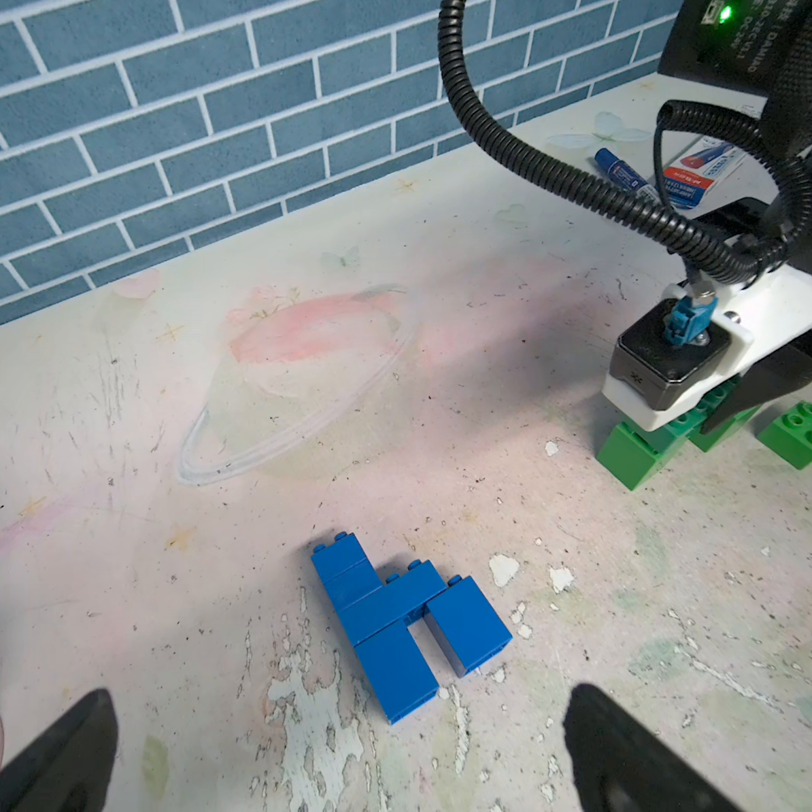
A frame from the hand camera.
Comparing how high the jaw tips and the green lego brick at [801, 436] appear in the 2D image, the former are lower.
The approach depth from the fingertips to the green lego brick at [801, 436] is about 20.9 centimeters.
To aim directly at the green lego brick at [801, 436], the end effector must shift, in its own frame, down.
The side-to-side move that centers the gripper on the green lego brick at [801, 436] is 30.7 centimeters to the right.
